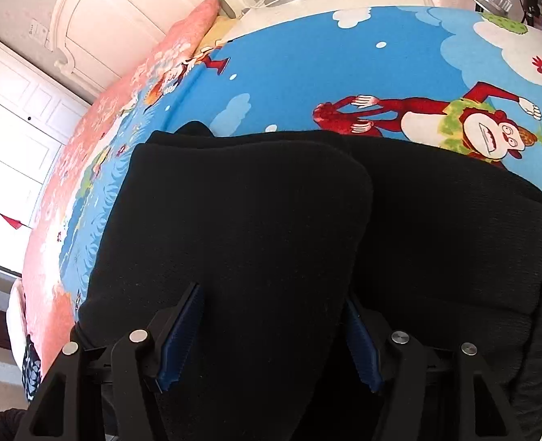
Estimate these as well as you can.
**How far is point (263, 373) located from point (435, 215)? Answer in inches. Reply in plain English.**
That's roughly 4.4 in.

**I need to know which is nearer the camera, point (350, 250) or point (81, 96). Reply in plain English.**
That's point (350, 250).

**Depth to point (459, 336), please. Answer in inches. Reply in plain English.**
It's about 3.4 in away.

